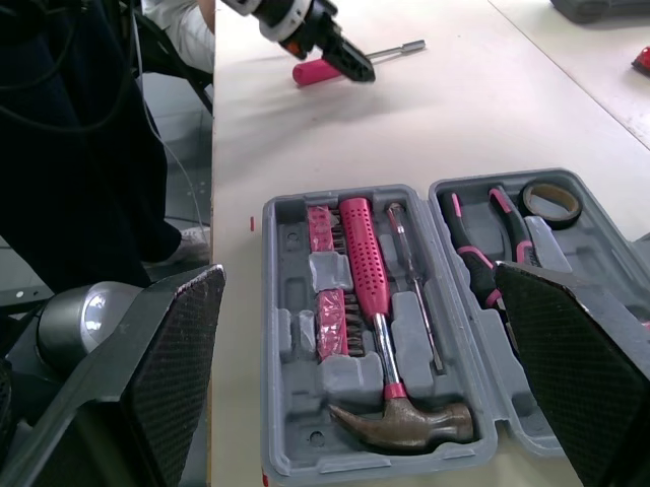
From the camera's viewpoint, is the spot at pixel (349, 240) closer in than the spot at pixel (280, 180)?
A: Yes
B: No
A
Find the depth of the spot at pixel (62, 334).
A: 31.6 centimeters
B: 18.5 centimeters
A
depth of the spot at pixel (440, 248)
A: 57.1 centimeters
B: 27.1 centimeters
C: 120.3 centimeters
B
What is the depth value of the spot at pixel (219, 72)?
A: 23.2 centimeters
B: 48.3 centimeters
B
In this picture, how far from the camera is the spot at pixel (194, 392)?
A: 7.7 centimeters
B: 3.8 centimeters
A
